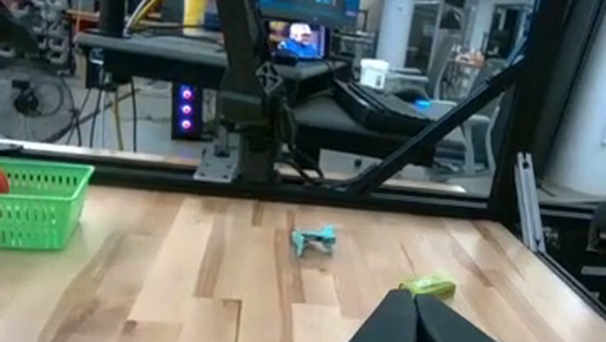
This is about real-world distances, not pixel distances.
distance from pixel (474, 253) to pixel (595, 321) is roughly 15.8 centimeters
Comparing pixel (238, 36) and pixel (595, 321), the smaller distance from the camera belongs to pixel (595, 321).
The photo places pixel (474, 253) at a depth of 61.7 centimeters.
